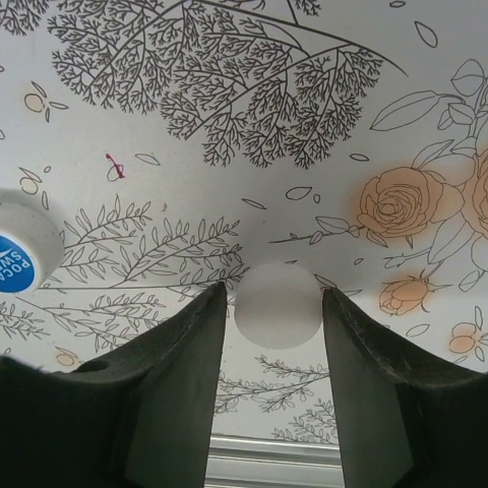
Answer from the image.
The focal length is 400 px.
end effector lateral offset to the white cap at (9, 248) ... 8.4 cm to the left.
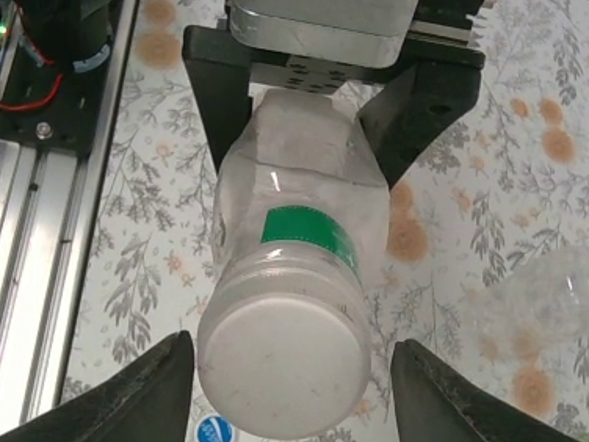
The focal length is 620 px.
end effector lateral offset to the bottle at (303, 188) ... 0.3 cm to the right.
